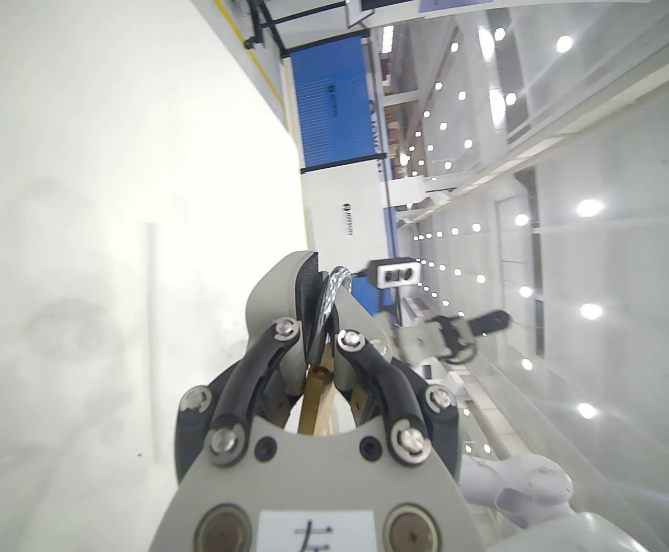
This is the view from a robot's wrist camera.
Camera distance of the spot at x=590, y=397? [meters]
3.460

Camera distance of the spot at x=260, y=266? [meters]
0.410

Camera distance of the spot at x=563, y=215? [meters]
3.685

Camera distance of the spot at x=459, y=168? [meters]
5.158

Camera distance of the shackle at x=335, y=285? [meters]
0.113

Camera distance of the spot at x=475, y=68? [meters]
4.210

